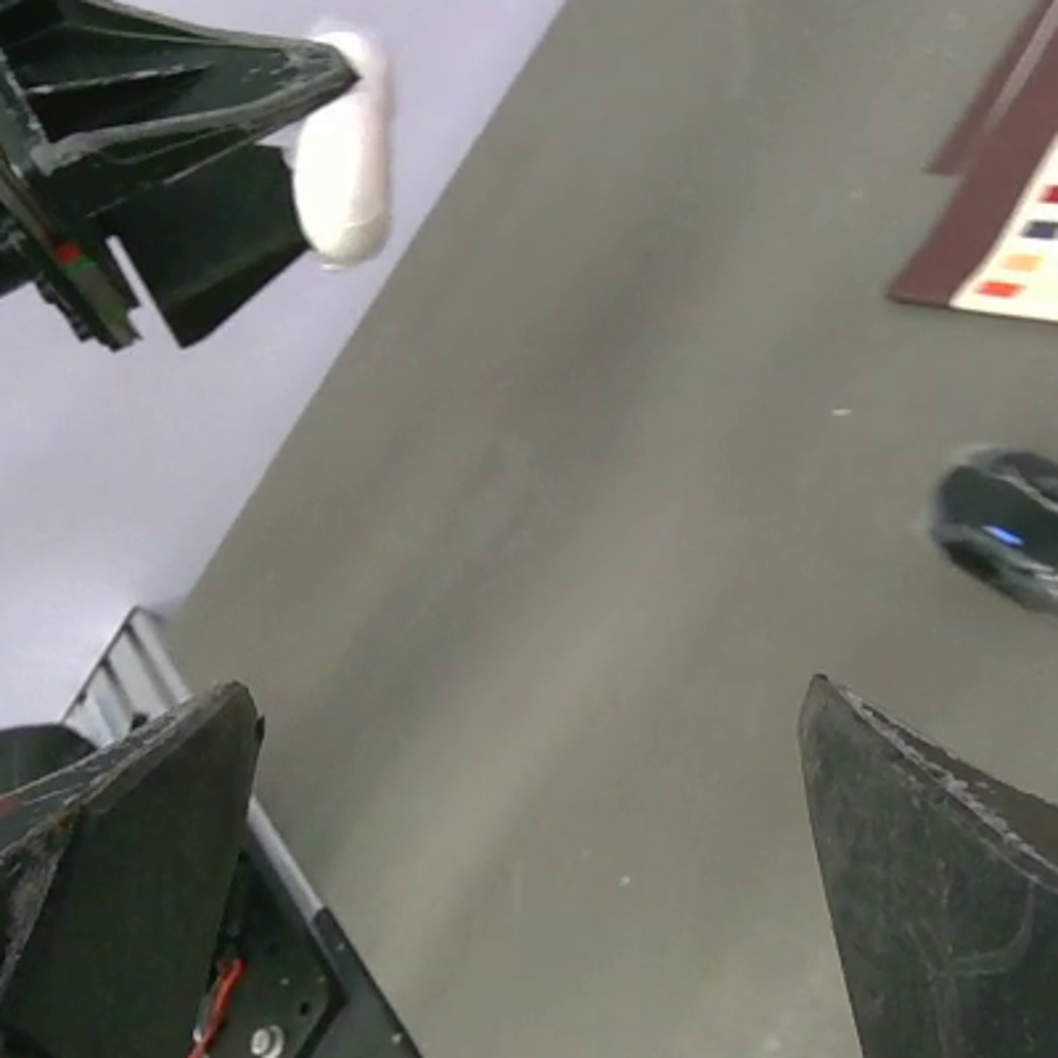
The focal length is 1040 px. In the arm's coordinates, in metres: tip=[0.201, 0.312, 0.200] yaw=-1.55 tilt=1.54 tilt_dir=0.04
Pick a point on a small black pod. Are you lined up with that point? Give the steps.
Small black pod: pixel (1035, 530)
Where the gripper would land if lowered straight down: (1007, 987)
Error right in the image ~ 0.049 m
Error up in the image ~ 0.105 m
Image right, in the arm's axes = (cos(yaw), sin(yaw)) = (cos(-1.55), sin(-1.55)) = (0.021, -1.000)
Image up, in the arm's axes = (-sin(yaw), cos(yaw)) = (1.000, 0.021)
Move = error right * image right + error up * image up = 0.049 * (0.021, -1.000) + 0.105 * (1.000, 0.021) = (0.106, -0.047) m
Goal = tip + move = (0.201, 0.312) + (0.106, -0.047) = (0.307, 0.265) m
Distance to move = sqrt(0.106**2 + (-0.047)**2) = 0.116 m
Lined up (within 0.02 m)? 0.116 >= 0.02, so no
